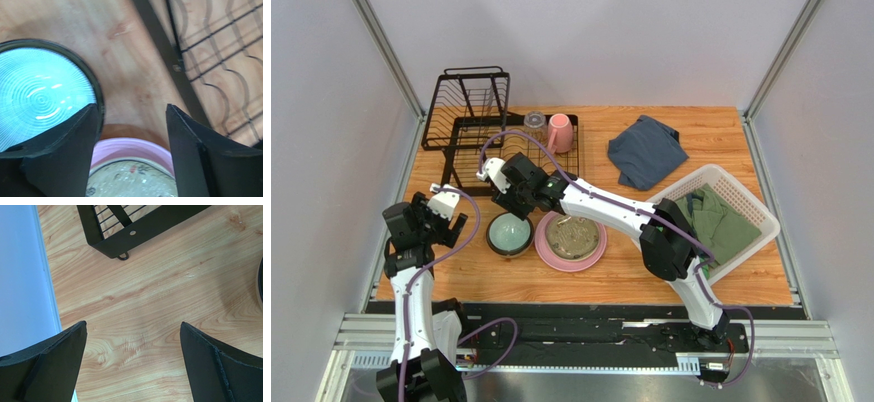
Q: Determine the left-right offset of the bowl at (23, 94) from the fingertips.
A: 104 millimeters to the left
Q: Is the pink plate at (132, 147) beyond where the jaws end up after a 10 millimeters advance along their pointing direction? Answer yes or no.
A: yes
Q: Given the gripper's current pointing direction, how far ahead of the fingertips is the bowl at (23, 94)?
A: 39 millimeters
